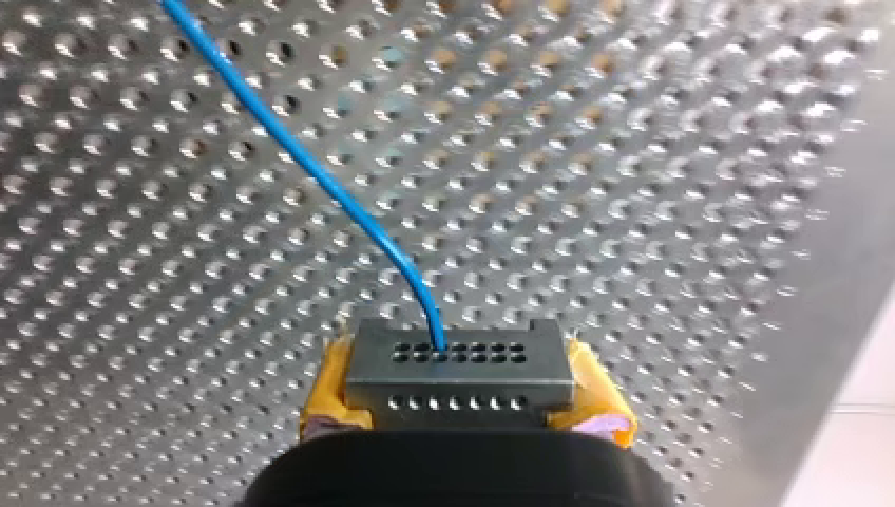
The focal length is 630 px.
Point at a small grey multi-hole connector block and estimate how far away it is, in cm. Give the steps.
Pixel: (486, 385)
Endpoints: (347, 373), (570, 373)
Apparent span = 570 - 347 = 223 px
True span: about 4.1 cm
Distance = focal length * true span / apparent span = 630 * 4.1 / 223 = 11.6 cm
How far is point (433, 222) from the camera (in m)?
0.284
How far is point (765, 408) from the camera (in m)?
0.341
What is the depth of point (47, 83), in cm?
25.4
